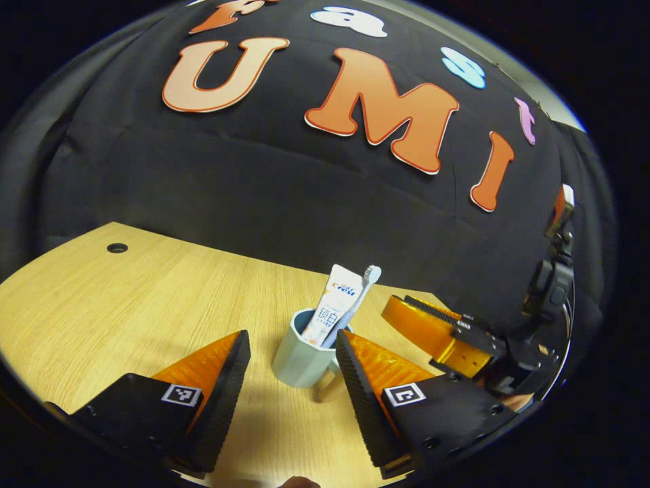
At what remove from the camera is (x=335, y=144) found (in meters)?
0.47

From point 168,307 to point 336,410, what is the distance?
0.32 m

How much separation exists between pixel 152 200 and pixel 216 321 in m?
0.42

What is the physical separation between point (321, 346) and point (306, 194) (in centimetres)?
39.7

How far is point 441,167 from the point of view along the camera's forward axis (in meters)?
0.52

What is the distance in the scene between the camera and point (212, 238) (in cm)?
51.4

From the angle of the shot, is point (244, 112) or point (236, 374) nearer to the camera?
point (236, 374)

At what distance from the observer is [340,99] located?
415mm

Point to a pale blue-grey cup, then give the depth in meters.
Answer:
[296, 362], 0.221 meters

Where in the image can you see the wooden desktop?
(131,305)

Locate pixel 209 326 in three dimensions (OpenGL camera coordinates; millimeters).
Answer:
(-180, -151, -286)

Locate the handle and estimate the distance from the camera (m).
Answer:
(327, 390), 0.214 m

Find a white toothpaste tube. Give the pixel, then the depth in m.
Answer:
[336,305], 0.216 m

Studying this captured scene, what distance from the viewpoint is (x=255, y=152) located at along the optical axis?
0.45m

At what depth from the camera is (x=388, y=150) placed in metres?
0.49

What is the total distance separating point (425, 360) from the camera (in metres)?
0.36

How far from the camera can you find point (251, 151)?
44.2cm

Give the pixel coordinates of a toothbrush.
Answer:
[366, 281]

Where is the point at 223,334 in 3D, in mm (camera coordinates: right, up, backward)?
(-153, -162, -283)

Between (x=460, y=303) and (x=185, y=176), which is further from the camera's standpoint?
(x=460, y=303)

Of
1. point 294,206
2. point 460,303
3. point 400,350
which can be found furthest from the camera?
point 460,303

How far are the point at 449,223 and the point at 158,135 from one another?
0.87 meters
